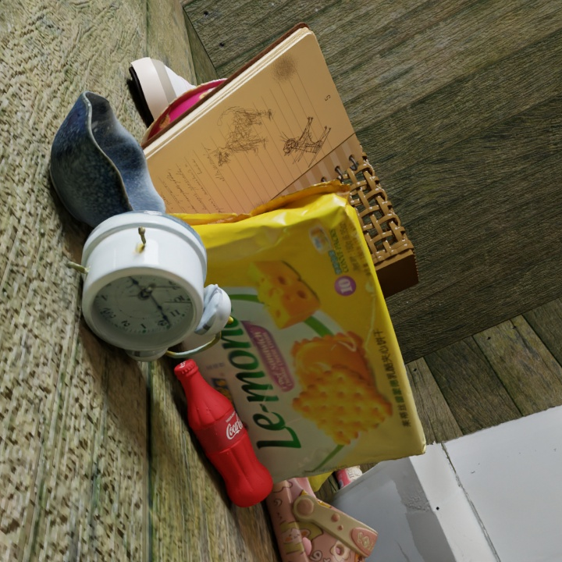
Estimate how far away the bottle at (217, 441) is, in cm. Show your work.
Edge pixels: (180, 362), (258, 503)
True size ≈ 12.3 cm
Size in pixels = √((258 - 180)² + (503 - 362)²) = 161 px
Focal length ≈ 720 px
Distance from the camera = focal length · true size / size in pixels = 720 · 12.3 / 161 = 55.0 cm
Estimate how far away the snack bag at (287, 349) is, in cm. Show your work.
Edge pixels: (262, 205), (337, 470)
True size ≈ 21.7 cm
Size in pixels = √((337 - 262)² + (470 - 205)²) = 275 px
Distance from the camera = focal length · true size / size in pixels = 720 · 21.7 / 275 = 56.8 cm
